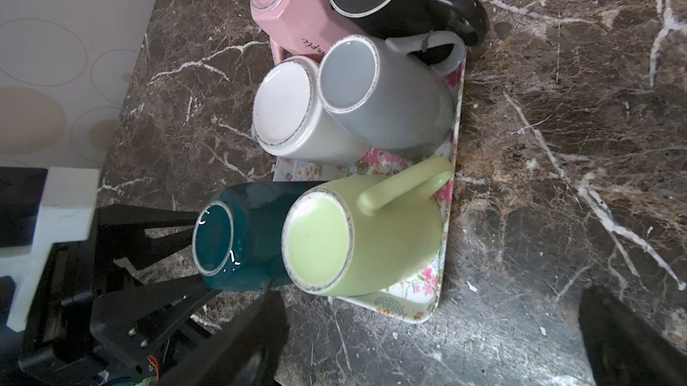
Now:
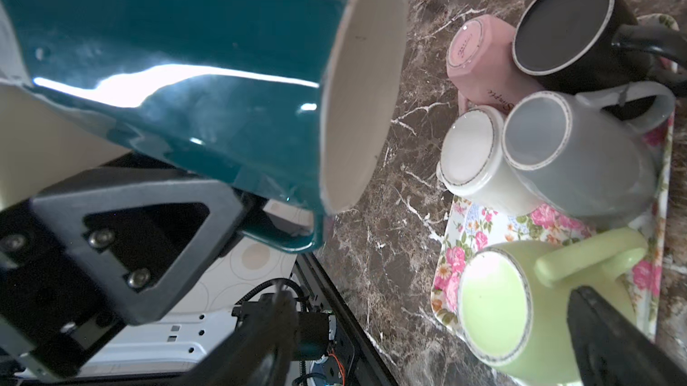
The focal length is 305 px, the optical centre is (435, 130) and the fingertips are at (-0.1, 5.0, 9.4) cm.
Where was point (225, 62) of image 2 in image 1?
out of view
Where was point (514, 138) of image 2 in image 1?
[328, 83]
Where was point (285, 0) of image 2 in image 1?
out of view
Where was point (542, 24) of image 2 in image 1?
out of view
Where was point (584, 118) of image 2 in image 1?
[392, 62]
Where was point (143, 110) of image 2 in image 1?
out of view
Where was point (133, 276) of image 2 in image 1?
out of view
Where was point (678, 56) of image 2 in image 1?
[462, 10]
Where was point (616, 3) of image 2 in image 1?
out of view
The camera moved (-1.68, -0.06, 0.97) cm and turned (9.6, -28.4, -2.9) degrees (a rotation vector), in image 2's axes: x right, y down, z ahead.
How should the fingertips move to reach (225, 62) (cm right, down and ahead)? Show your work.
In image 1: out of view, so can't triangulate
Estimated depth ≈ 7.7 cm
Right of the camera = (x - centre x) * depth / focal length = (225 - 435) * 7.7 / 305 = -5.3 cm
Down from the camera = (y - centre y) * depth / focal length = (62 - 130) * 7.7 / 305 = -1.7 cm
From the fingertips = (right, down, depth) - fingertips = (-5.3, -1.7, 7.7) - (-0.1, 5.0, 9.4) = (-5.2, -6.7, -1.7) cm
Between the fingers? no
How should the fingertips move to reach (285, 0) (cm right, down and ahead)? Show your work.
In image 1: out of view, so can't triangulate
Estimated depth ≈ 7.6 cm
Right of the camera ≈ -3.7 cm
Down from the camera ≈ -3.0 cm
From the fingertips = (right, down, depth) - fingertips = (-3.7, -3.0, 7.6) - (-0.1, 5.0, 9.4) = (-3.6, -8.0, -1.8) cm
Between the fingers? no
